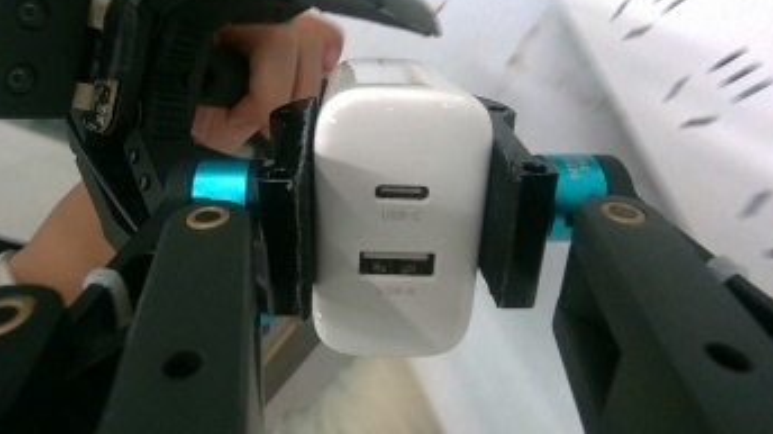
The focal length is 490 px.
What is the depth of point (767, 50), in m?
0.131
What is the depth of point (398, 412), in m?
0.356
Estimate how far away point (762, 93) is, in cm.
12.8
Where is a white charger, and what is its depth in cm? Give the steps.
Pixel: (403, 127)
Opposite edges: (316, 206), (480, 208)
Span in pixels = sqrt((480 - 316)^2 + (208 - 206)^2) = 164 px
Physical span ≈ 3.2 cm
Distance from the camera = focal length * physical span / span in pixels = 490 * 3.2 / 164 = 9.6 cm
